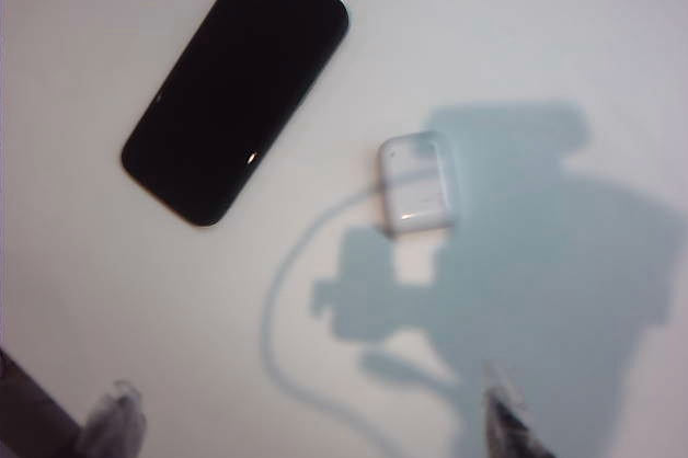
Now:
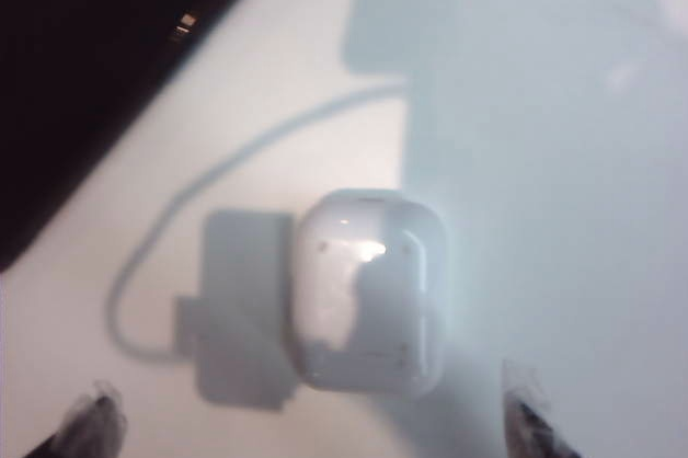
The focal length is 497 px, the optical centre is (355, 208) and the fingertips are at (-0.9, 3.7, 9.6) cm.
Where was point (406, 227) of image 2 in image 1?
[430, 138]
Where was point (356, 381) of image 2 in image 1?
[421, 220]
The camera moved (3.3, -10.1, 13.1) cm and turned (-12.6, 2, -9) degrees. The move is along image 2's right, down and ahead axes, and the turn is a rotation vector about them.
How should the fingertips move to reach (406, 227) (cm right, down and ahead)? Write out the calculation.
In image 1: (430, 138)
Lens distortion: small
Corrected for the turn = (430, 138) rotated by (12.6, -2, 9) degrees = (435, 34)
Disparity in y = 34 − 227 = -193 px
Pixels from centre = 34 − 208 = -174 px
Depth = (focal length × move down − pixels from centre × move ahead) / disparity = (497 × (-10.1) − (-174) × 13.1) / (-193) = (-5019.7 − (-2279.4)) / (-193) = -2740.3 / (-193) = 14.2 cm
Right of the camera = (x − centre x) × depth / focal length = (406 − 355) × 14.2 / 497 = 1.5 cm
Down from the camera = (y − centre y) × depth / focal length = (227 − 208) × 14.2 / 497 = 0.5 cm
Offset = (right, down, depth) − fingertips = (1.5, 0.5, 14.2) − (-0.9, 3.7, 9.6) = (2.4, -3.2, 4.6) cm
Would closing now pinch that exact spot? no
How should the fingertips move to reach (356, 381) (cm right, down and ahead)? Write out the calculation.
In image 1: (421, 220)
Lens distortion: small
Corrected for the turn = (421, 220) rotated by (12.6, -2, 9) degrees = (410, 119)
Disparity in y = 119 − 381 = -262 px
Pixels from centre = 119 − 208 = -89 px
Depth = (focal length × move down − pixels from centre × move ahead) / disparity = (497 × (-10.1) − (-89) × 13.1) / (-262) = (-5019.7 − (-1165.9)) / (-262) = -3853.8 / (-262) = 14.7 cm
Right of the camera = (x − centre x) × depth / focal length = (356 − 355) × 14.7 / 497 = 0.0 cm
Down from the camera = (y − centre y) × depth / focal length = (381 − 208) × 14.7 / 497 = 5.1 cm
Offset = (right, down, depth) − fingertips = (0.0, 5.1, 14.7) − (-0.9, 3.7, 9.6) = (0.9, 1.4, 5.1) cm
Would closing now pinch that exact spot? no
